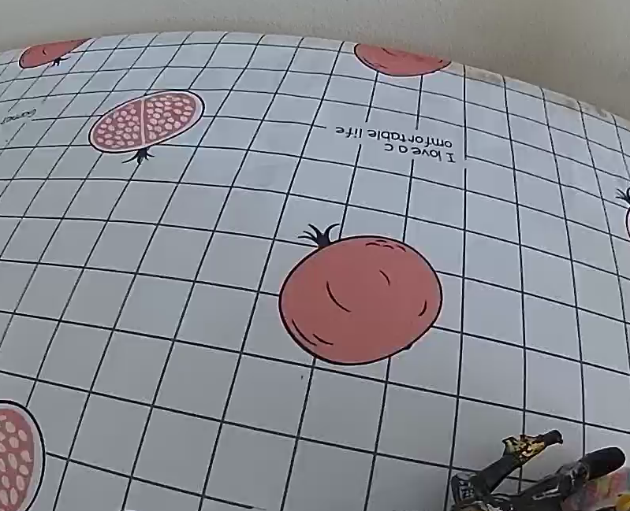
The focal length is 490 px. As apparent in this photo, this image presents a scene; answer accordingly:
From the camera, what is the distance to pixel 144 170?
0.253m

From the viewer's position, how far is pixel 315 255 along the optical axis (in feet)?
0.715

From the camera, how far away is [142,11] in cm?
41.6

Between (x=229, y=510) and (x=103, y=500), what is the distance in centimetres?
4.9

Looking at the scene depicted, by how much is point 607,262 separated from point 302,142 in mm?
176

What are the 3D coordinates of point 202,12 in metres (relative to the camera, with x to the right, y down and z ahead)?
(-0.106, -0.238, 0.413)

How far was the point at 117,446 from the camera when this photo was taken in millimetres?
163

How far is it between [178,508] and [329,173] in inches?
6.85

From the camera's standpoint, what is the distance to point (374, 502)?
15.3cm

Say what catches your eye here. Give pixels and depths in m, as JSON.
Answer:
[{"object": "table", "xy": [185, 330], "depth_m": 0.194}]

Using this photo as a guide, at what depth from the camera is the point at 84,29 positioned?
1.418 feet

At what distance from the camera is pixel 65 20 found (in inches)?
16.74

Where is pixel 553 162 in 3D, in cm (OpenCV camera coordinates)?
(14.2, -6.4, 26.9)

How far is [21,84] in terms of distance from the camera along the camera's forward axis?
329 millimetres

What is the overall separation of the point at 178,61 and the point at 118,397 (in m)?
0.250

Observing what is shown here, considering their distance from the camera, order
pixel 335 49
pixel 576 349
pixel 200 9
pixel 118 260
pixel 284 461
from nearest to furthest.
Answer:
pixel 284 461, pixel 576 349, pixel 118 260, pixel 335 49, pixel 200 9

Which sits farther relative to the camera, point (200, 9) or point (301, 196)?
point (200, 9)

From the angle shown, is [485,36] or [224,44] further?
[485,36]
